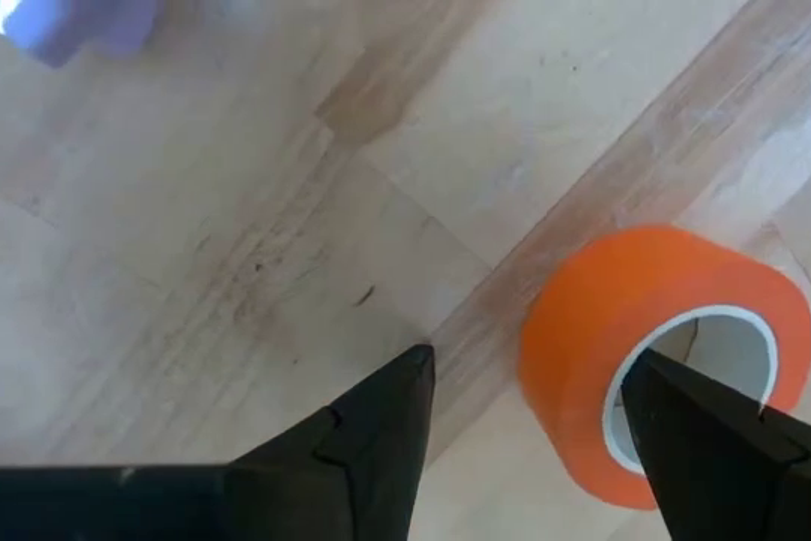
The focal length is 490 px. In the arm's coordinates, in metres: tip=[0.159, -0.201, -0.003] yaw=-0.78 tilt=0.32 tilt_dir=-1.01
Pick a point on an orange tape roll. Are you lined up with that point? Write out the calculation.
Orange tape roll: at (575, 338)
Where the gripper would land: (521, 360)
Gap right in the picture ~ 0.004 m
Gap up in the picture ~ 0.013 m
Picture right, in the arm's axes = (cos(yaw), sin(yaw)) = (cos(-0.78), sin(-0.78)) = (0.711, -0.703)
Picture up, in the arm's axes = (-sin(yaw), cos(yaw)) = (0.703, 0.711)
Move = gap right * picture right + gap up * picture up = 0.004 * (0.711, -0.703) + 0.013 * (0.703, 0.711) = (0.012, 0.006) m
Goal = tip + move = (0.159, -0.201) + (0.012, 0.006) = (0.171, -0.195) m
Distance to move = sqrt(0.012**2 + 0.006**2) = 0.013 m
Lined up (within 0.02 m)? 0.013 < 0.02, so yes
